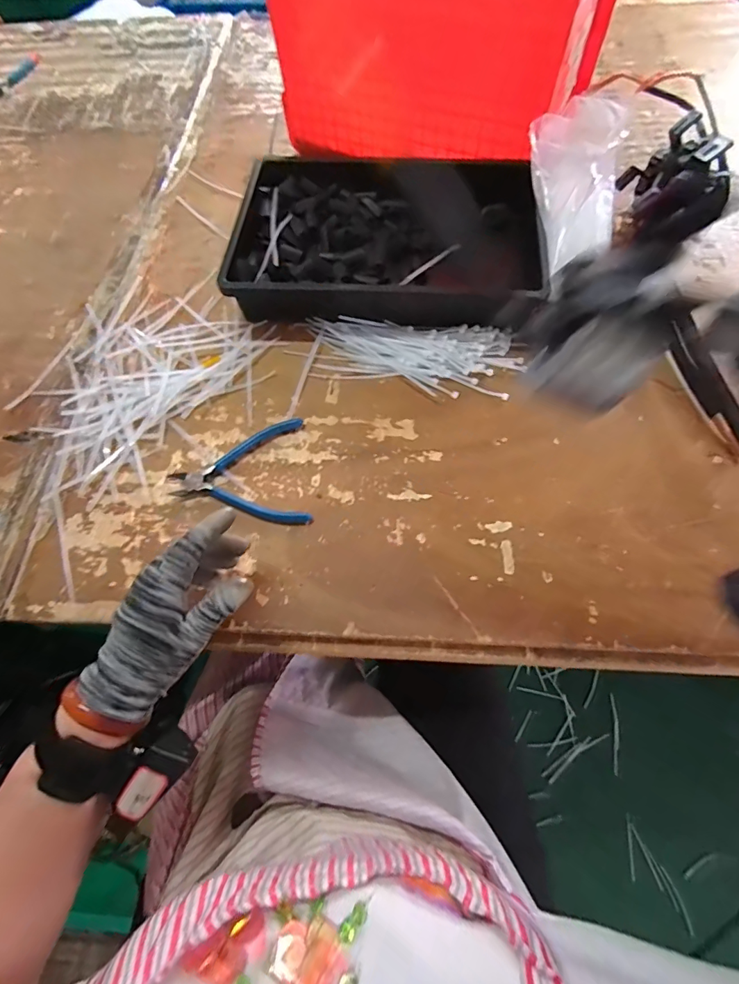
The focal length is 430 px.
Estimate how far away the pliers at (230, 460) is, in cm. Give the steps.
Edge pixels: (167, 477), (312, 520)
Physical size across the line of sight ≈ 15.8 cm
Size in the image = √((312 - 167)² + (520 - 477)²) = 151 px
Distance = focal length · physical size / size in the image = 430 · 15.8 / 151 = 45.0 cm
